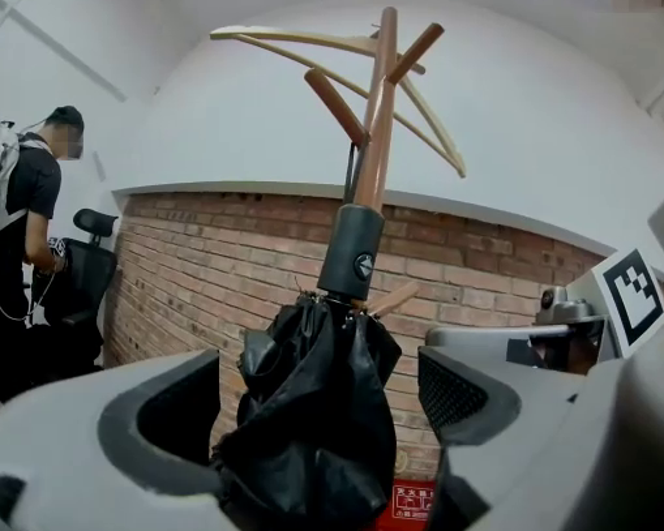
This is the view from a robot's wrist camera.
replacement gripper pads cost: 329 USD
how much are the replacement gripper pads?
They cost 329 USD.
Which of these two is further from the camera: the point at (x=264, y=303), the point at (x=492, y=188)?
The point at (x=264, y=303).
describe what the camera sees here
A black folded umbrella hangs on a wooden coat rack between the gripper jaws, with a brick and white wall behind and a person near an office chair at left.
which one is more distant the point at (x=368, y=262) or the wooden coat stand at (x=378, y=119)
The wooden coat stand at (x=378, y=119).
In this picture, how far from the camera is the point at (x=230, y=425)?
About 626 mm.
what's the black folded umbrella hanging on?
a wooden coat rack
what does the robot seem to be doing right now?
It seems to be hanging an umbrella on a rack or taking it off.
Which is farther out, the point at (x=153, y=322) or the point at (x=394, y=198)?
The point at (x=153, y=322).
